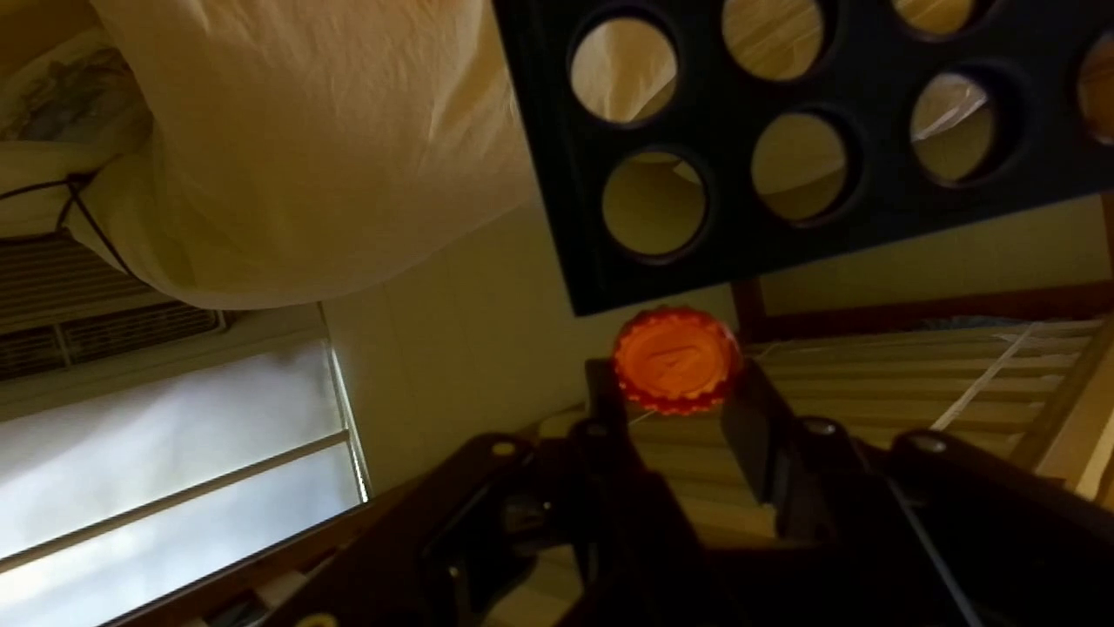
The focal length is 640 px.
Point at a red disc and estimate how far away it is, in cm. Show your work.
Pixel: (674, 360)
Endpoints: (613, 361), (741, 361)
Span in the image = 741 - 613 = 128 px
Physical span ≈ 3.2 cm
Distance from the camera = focal length × physical span / span in the image = 640 × 3.2 / 128 = 16.0 cm
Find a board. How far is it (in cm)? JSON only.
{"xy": [714, 114], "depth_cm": 14.2}
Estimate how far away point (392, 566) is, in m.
0.09
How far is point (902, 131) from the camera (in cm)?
13.9
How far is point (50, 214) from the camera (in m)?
0.76
